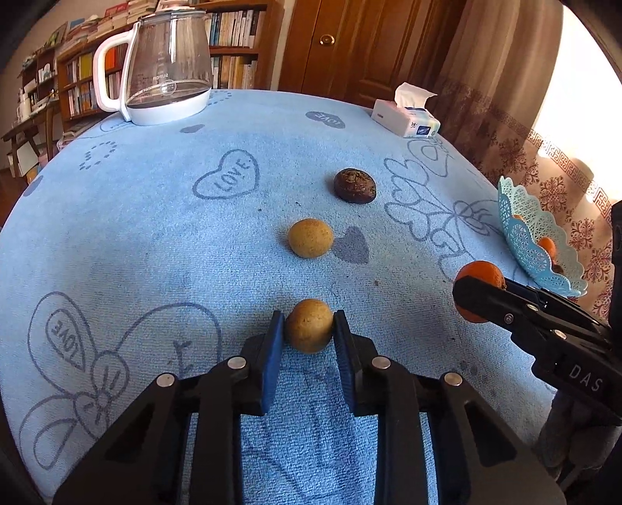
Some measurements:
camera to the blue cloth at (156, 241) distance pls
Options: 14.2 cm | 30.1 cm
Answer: 14.2 cm
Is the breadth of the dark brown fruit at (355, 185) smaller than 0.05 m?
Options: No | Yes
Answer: Yes
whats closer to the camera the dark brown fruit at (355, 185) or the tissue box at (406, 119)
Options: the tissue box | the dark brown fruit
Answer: the dark brown fruit
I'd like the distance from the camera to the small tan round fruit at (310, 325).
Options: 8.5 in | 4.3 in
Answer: 4.3 in
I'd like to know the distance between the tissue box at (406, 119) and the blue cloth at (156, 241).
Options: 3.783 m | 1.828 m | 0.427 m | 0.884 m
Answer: 0.427 m
